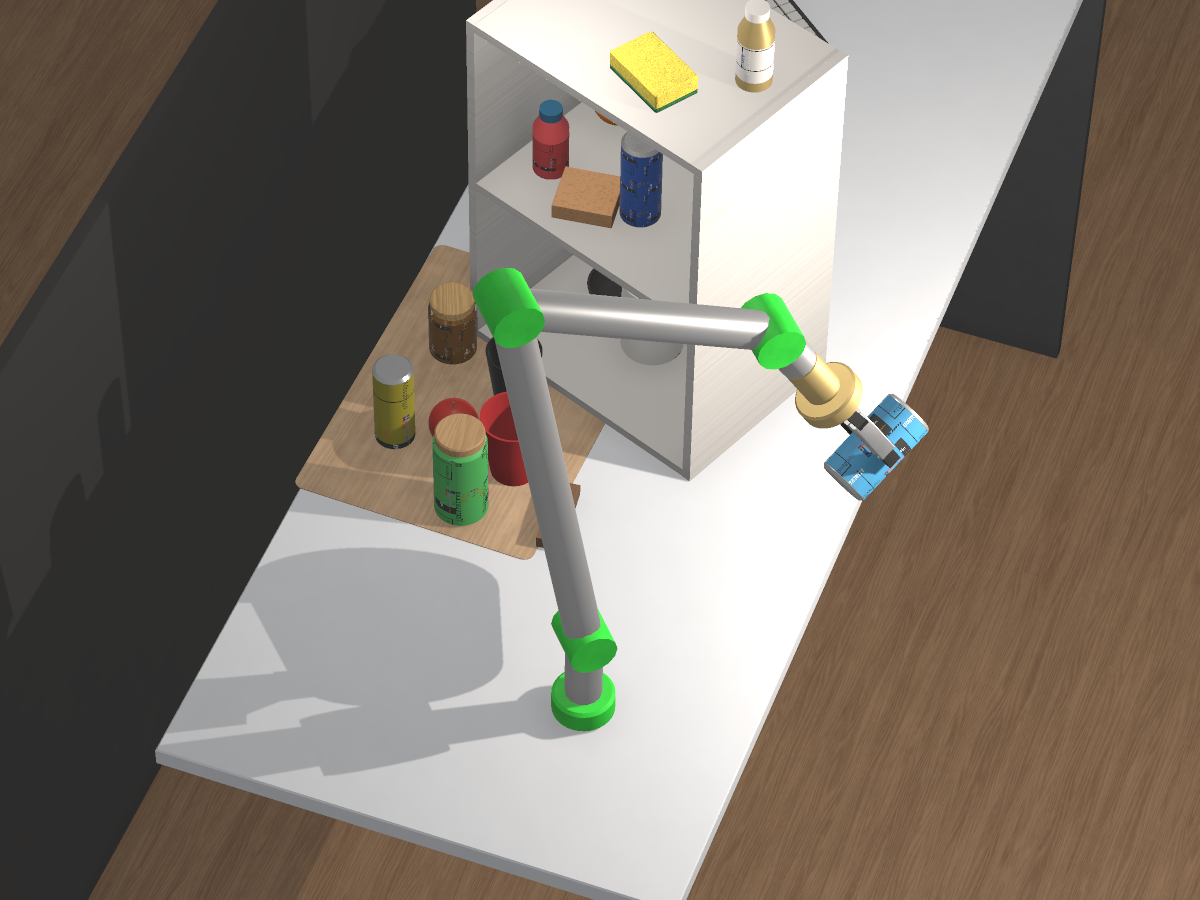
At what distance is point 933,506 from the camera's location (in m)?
6.92

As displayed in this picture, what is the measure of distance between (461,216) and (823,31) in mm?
629

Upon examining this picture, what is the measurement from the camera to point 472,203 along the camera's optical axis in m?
5.74

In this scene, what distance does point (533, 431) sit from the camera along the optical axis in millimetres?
5057

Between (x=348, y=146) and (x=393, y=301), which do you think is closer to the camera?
(x=348, y=146)

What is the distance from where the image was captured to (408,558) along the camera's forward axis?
223.46 inches

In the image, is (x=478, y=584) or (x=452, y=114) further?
(x=452, y=114)

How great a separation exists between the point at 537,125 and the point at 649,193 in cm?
17.6

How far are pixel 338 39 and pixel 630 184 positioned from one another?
3.146 feet

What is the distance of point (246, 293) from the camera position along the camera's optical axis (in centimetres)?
634.3

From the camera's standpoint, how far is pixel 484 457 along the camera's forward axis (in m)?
5.63

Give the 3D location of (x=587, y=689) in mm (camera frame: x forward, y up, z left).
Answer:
(5456, -294, 15)

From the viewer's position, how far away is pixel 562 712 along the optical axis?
547.8cm

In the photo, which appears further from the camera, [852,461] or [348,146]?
[348,146]

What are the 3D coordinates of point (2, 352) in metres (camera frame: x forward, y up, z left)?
(5.523, 0.121, 0.742)

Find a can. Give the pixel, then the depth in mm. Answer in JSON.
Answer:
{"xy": [393, 401], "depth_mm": 5719}

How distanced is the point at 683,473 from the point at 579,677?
1.413ft

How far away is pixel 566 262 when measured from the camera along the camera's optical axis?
600.2 cm
